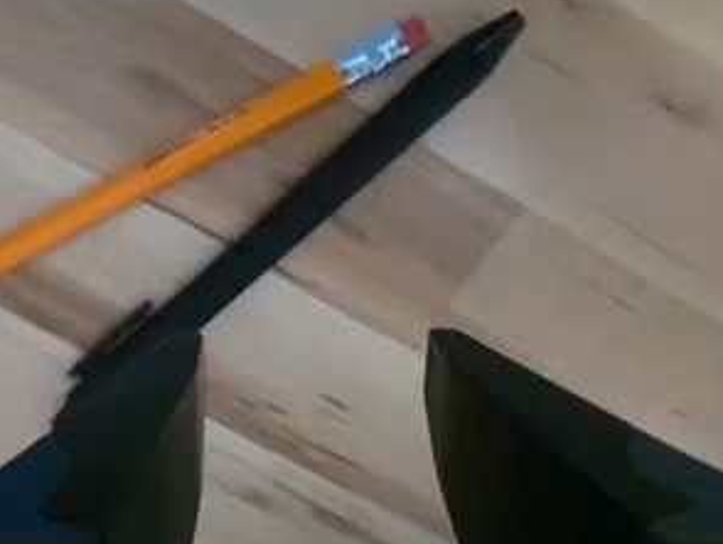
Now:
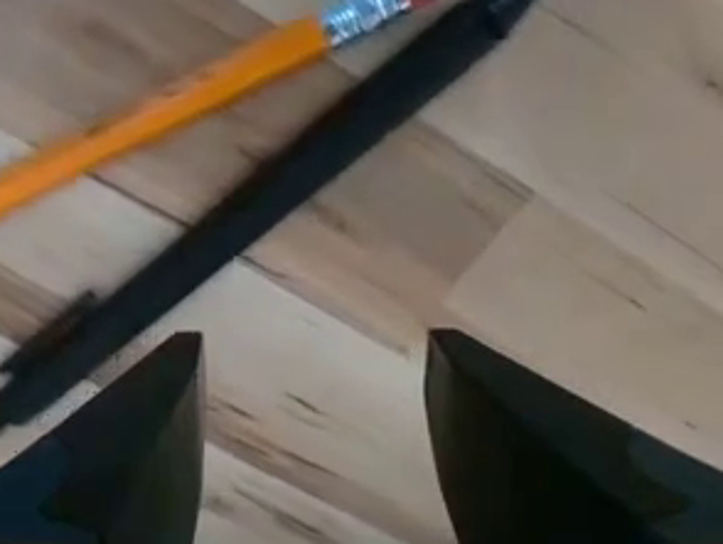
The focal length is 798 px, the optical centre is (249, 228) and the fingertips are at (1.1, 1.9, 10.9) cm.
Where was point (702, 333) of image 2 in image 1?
[683, 328]
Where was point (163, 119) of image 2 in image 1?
[209, 150]
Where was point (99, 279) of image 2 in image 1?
[155, 291]
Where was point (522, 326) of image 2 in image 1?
[523, 325]
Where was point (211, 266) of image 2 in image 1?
[251, 277]
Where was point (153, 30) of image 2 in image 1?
[198, 77]
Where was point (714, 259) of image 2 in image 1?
[688, 261]
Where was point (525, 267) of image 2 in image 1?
[522, 271]
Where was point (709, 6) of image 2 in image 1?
[659, 43]
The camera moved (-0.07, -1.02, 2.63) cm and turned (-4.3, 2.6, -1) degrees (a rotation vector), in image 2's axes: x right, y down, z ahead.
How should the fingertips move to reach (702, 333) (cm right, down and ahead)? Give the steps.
Match in image 1: (683, 328)
Lens distortion: small
Corrected for the turn = (683, 328) rotated by (4.3, -2.6, 1) degrees = (633, 273)
Shift in x = 633 - 702 = -69 px
Pixels from centre = 633 - 249 = 384 px
Depth = (focal length * move right - pixels from centre * move ahead) / shift = (798 * (-0.07) - 384 * 2.63) / (-69) = (-55.86 - 1009.92) / (-69) = -1065.78 / (-69) = 15.4 cm
Right of the camera = (x - centre x) * depth / focal length = (702 - 249) * 15.4 / 798 = 8.7 cm
Down from the camera = (y - centre y) * depth / focal length = (333 - 228) * 15.4 / 798 = 2.0 cm
From the fingertips = (right, down, depth) - fingertips = (8.7, 2.0, 15.4) - (1.1, 1.9, 10.9) = (7.6, 0.1, 4.5) cm
Would closing now pinch that exact spot? no
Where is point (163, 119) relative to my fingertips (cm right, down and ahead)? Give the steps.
Match in image 1: (209, 150)
Lens distortion: small
Corrected for the turn = (209, 150) rotated by (4.3, -2.6, 1) degrees = (174, 88)
Shift in y = 88 - 119 = -31 px
Pixels from centre = 88 - 228 = -140 px
Depth = (focal length * move down - pixels from centre * move ahead) / shift = (798 * (-1.02) - (-140) * 2.63) / (-31) = (-813.96 - (-368.2)) / (-31) = -445.76 / (-31) = 14.4 cm
Right of the camera = (x - centre x) * depth / focal length = (163 - 249) * 14.4 / 798 = -1.6 cm
Down from the camera = (y - centre y) * depth / focal length = (119 - 228) * 14.4 / 798 = -2.0 cm
From the fingertips = (right, down, depth) - fingertips = (-1.6, -2.0, 14.4) - (1.1, 1.9, 10.9) = (-2.7, -3.9, 3.5) cm
Would closing now pinch that exact spot? no
